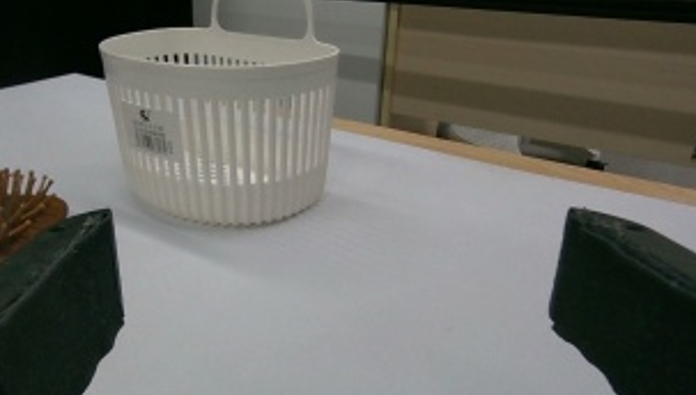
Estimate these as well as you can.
The spot at pixel (x=552, y=95) lies at roughly 1.37 meters from the camera.
The depth at the spot at pixel (x=318, y=164) is 0.32 meters.
From the spot at pixel (x=51, y=366) to the spot at pixel (x=492, y=53) it is 1.45 meters.
The camera is separated from the spot at pixel (x=492, y=14) by 1.35 meters.
Of the pair the spot at pixel (x=593, y=393) and the spot at pixel (x=492, y=53), the one farther out is the spot at pixel (x=492, y=53).
From where the picture was taken, the spot at pixel (x=51, y=366) is about 0.07 meters away.
By my estimate, the spot at pixel (x=632, y=150) is 1.35 meters from the camera.
The spot at pixel (x=632, y=150) and the spot at pixel (x=318, y=164) sit about 1.26 meters from each other.
